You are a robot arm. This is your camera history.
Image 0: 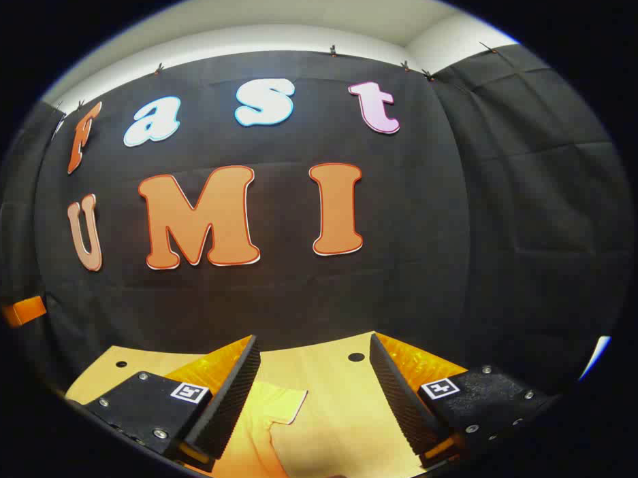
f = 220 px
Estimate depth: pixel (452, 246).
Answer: 24.3 inches
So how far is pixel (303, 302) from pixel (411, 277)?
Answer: 15.4 inches
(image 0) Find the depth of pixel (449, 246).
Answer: 24.6 inches
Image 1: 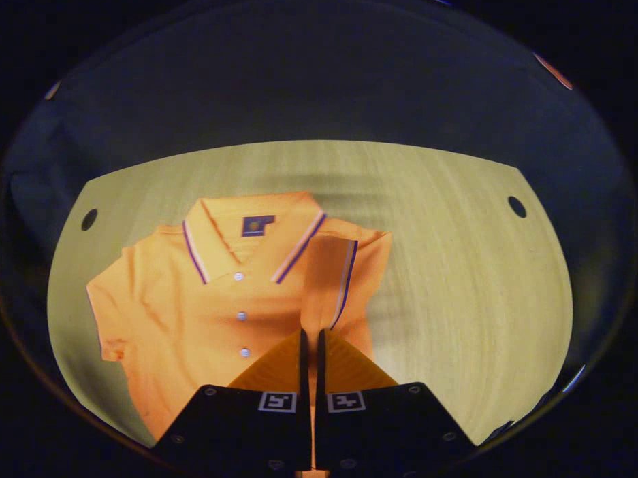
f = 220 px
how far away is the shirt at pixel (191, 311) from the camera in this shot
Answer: 7.5 inches
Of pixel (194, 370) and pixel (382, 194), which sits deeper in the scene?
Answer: Pixel (382, 194)
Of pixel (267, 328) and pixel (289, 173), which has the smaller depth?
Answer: Pixel (267, 328)
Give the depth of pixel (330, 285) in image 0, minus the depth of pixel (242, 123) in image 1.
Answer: 14.8 inches
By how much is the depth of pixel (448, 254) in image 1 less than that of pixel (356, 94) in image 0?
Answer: 12.4 inches
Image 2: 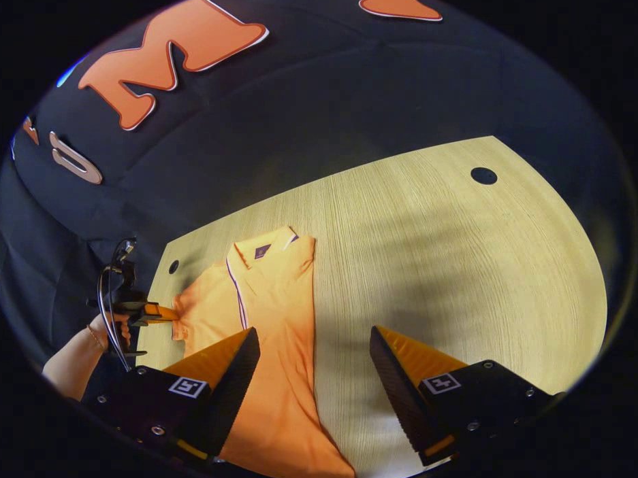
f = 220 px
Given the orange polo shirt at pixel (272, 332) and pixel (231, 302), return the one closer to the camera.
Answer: The orange polo shirt at pixel (272, 332)
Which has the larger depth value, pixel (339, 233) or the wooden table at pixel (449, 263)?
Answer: Pixel (339, 233)
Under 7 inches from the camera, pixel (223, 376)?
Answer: Yep
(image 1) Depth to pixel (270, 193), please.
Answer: 10.9 inches
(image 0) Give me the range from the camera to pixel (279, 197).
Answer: 22.3 inches
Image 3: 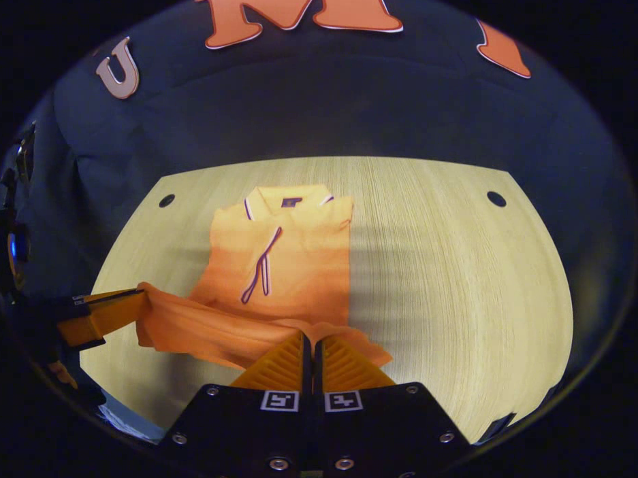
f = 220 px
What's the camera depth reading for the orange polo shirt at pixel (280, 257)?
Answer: 13.0 inches
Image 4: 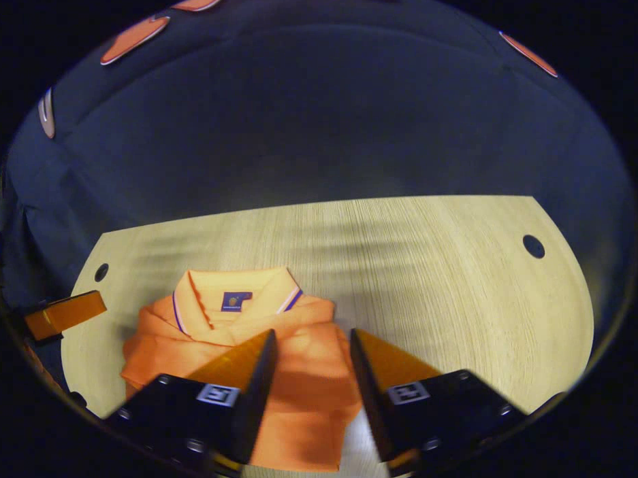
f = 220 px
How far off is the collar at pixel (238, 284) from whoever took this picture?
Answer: 10.1 inches
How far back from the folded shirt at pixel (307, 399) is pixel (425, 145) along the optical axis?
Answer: 4.4 inches
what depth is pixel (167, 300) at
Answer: 9.3 inches
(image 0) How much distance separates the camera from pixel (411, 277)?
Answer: 28.2 inches
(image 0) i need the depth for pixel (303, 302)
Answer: 25.4 inches
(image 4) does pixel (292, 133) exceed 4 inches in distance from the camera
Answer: Yep
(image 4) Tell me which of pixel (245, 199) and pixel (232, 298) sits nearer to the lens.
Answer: Pixel (232, 298)
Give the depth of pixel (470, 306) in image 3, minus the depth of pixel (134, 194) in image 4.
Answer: -2.0 inches
